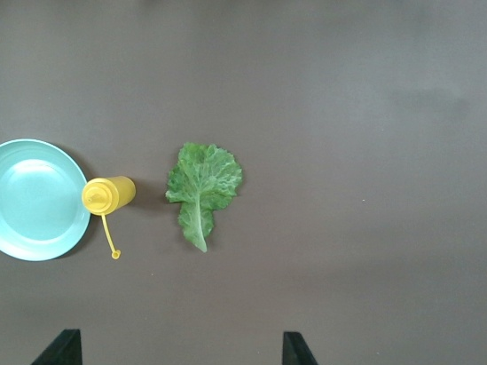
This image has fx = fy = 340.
To land the fingertips on the green lettuce leaf, translate the gripper 0.9 cm right, 7.0 cm up and 39.8 cm forward.
